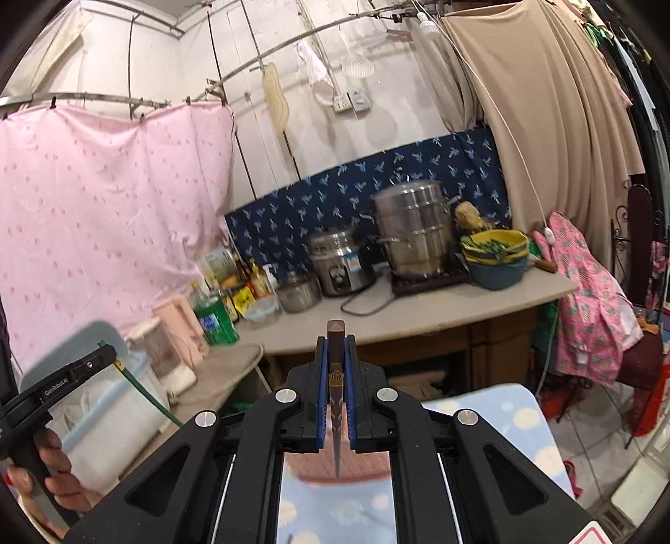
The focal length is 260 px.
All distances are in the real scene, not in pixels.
(1) How far does the spot at (351, 242) sit from the spot at (320, 69)?
Solution: It's about 781 mm.
(2) How far does the spot at (431, 178) sit from the spot at (323, 176)?
Solution: It's about 504 mm.
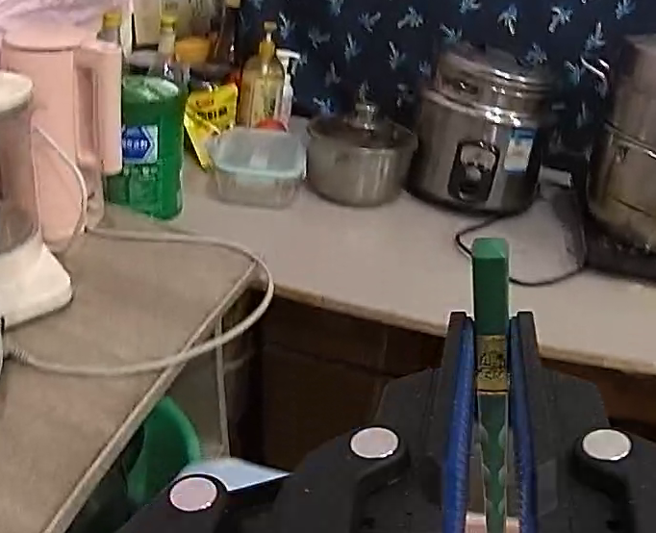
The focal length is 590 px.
(3) How far does the spot at (185, 215) sit from the spot at (409, 9)?
Solution: It's about 624 mm.
(4) How far does the spot at (330, 355) sit from the spot at (119, 195)?
Solution: It's about 400 mm.
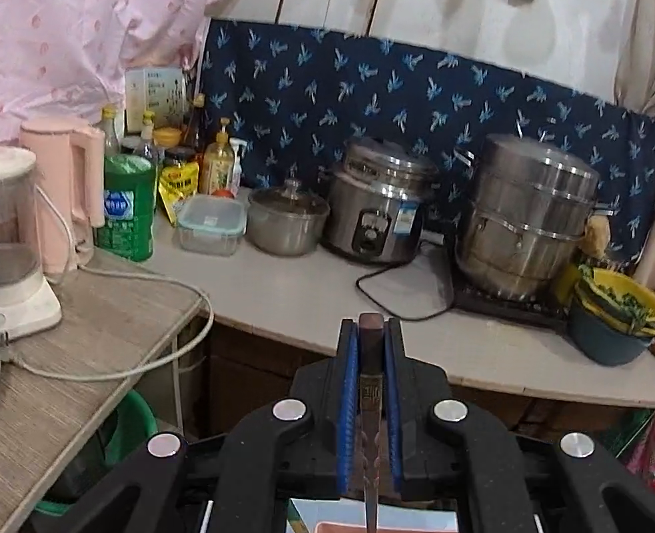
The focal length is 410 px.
(5) How far does the spot at (70, 197) sit from the spot at (275, 357)?
Solution: It's about 500 mm.
(6) How far does the spot at (269, 335) sit from the spot at (40, 263)?
Solution: It's about 388 mm.
